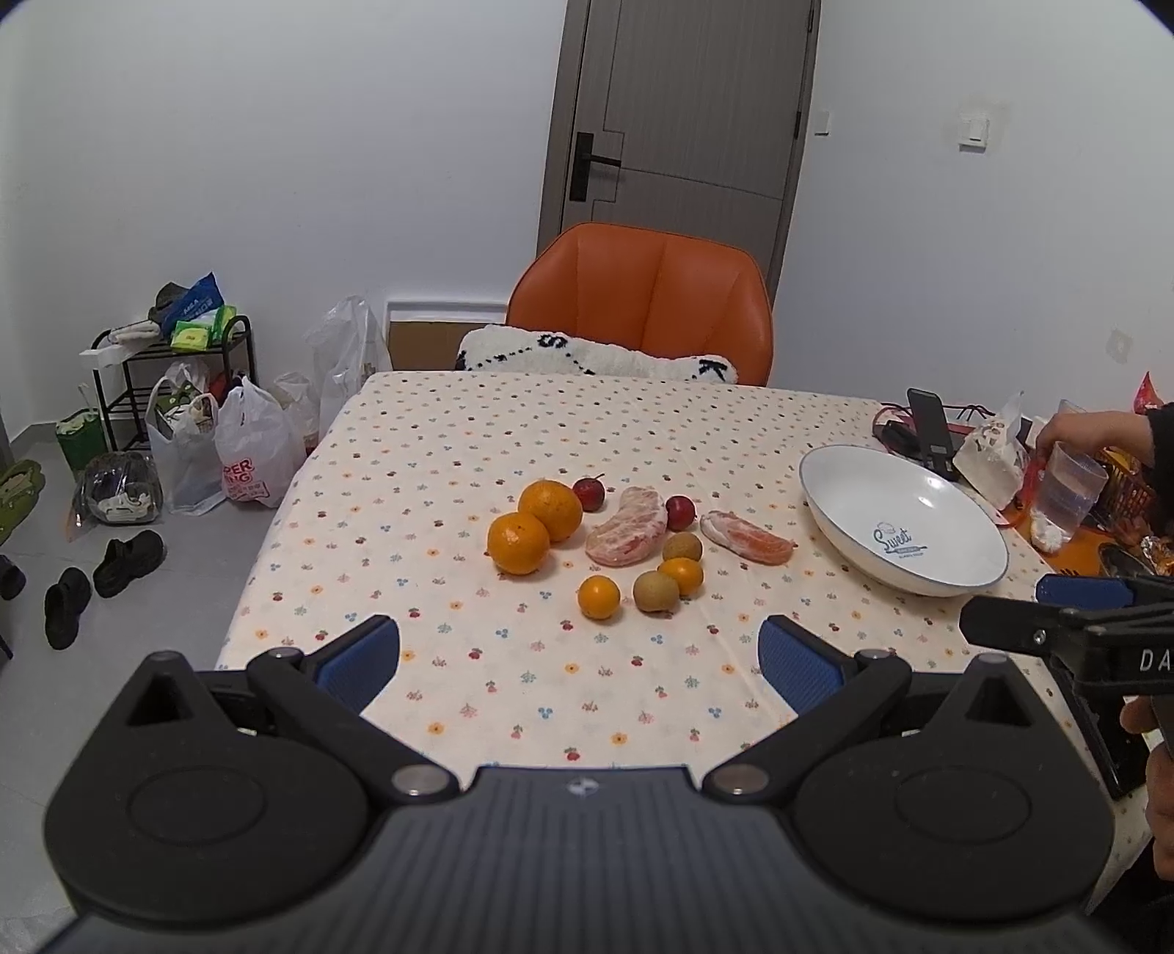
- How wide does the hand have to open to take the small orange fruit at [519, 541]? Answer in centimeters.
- 3.8 cm
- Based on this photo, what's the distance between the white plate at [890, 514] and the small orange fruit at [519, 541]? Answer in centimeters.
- 34.5 cm
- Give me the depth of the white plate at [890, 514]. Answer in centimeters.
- 45.0 cm
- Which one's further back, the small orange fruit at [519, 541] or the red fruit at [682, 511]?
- the red fruit
